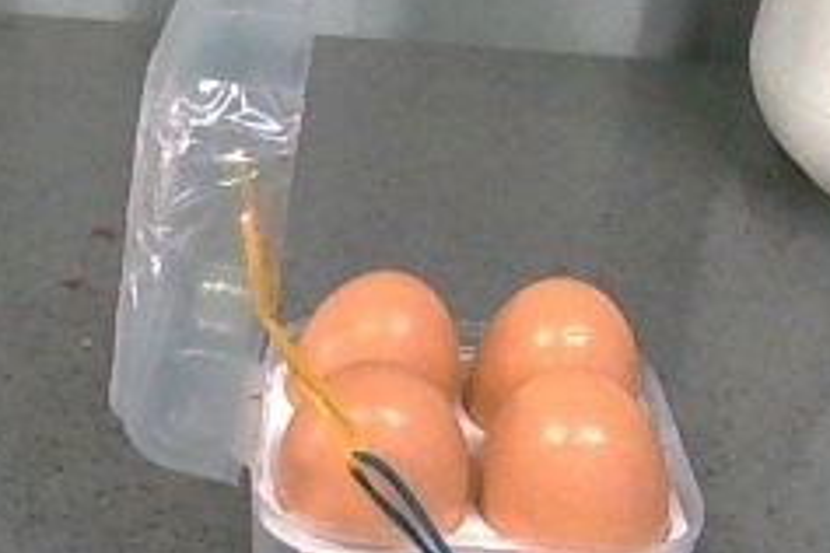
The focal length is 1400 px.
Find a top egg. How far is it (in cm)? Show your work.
Location: (386, 316)
Endpoints: (317, 315), (455, 341)
Apparent size = √((455 − 317)² + (341 − 315)²) = 140 px
True size ≈ 3.4 cm
Distance = focal length × true size ÷ apparent size = 1400 × 3.4 ÷ 140 = 34.0 cm
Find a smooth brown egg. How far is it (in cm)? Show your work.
Location: (558, 320)
Endpoints: (476, 364), (628, 325)
Apparent size = √((628 − 476)² + (364 − 325)²) = 157 px
True size ≈ 3.8 cm
Distance = focal length × true size ÷ apparent size = 1400 × 3.8 ÷ 157 = 33.9 cm
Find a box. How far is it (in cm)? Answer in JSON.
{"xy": [201, 397], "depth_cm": 30.1}
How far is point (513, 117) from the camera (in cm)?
65.5
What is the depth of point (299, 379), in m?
0.305
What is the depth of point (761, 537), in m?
0.365
